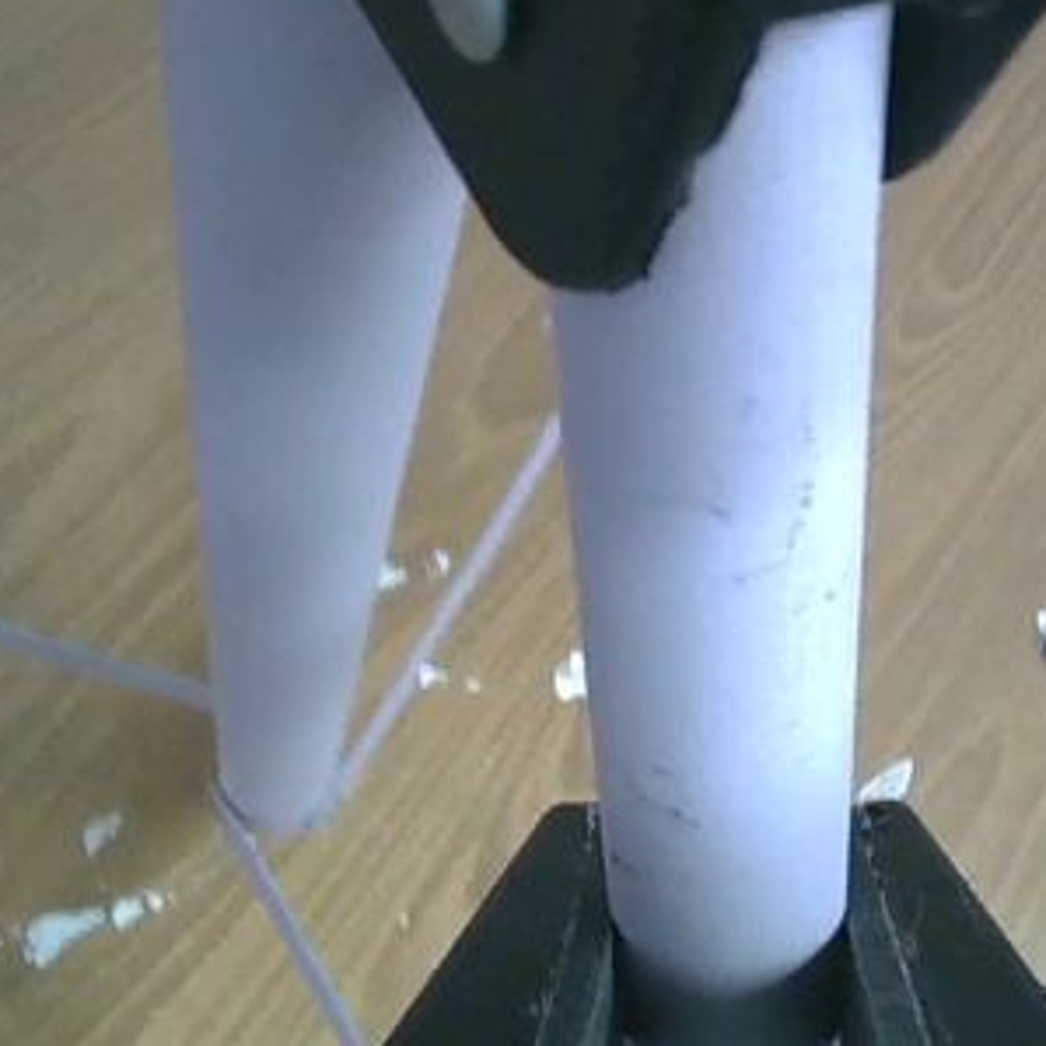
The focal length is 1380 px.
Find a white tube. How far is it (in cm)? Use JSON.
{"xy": [718, 379], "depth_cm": 5.5}
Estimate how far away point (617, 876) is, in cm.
7.4
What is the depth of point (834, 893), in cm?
7.3
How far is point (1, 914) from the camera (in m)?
0.251
